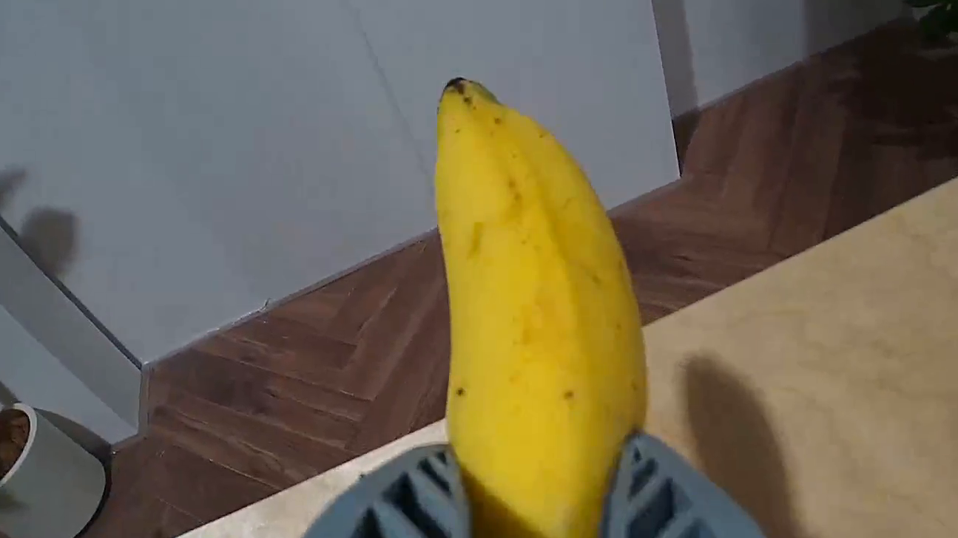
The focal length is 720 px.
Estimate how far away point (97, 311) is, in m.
1.481
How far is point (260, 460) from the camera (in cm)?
132.1
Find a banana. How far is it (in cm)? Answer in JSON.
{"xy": [547, 395], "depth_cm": 11.0}
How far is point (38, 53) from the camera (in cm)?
115.1
